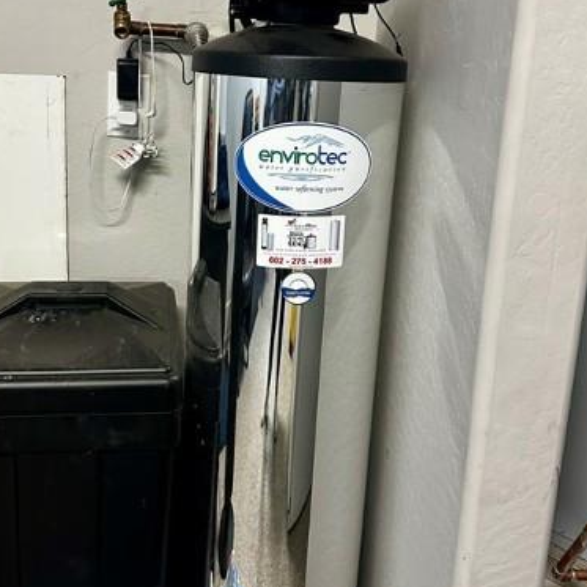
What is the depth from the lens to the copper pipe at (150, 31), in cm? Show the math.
Edge pixels: (113, 30), (186, 30)
True size parallel to the image plane ≈ 12.7 cm
Size in the image = 186 − 113 = 73 px
Focal length ≈ 760 px
Depth = focal length × true size / size in the image = 760 × 12.7 / 73 = 132.2 cm
